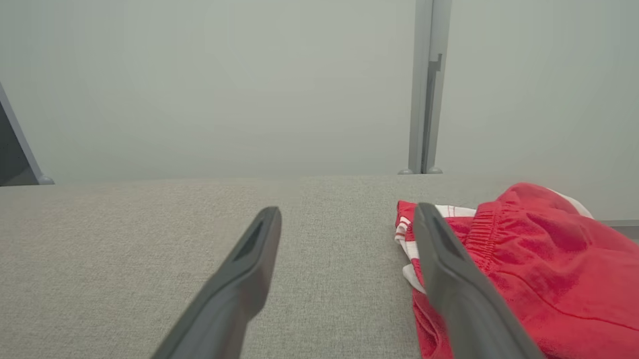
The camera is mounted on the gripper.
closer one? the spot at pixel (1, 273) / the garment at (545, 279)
the garment at (545, 279)
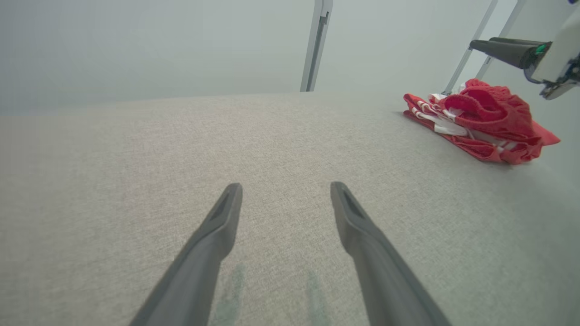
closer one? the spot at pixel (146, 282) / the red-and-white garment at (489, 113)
the spot at pixel (146, 282)
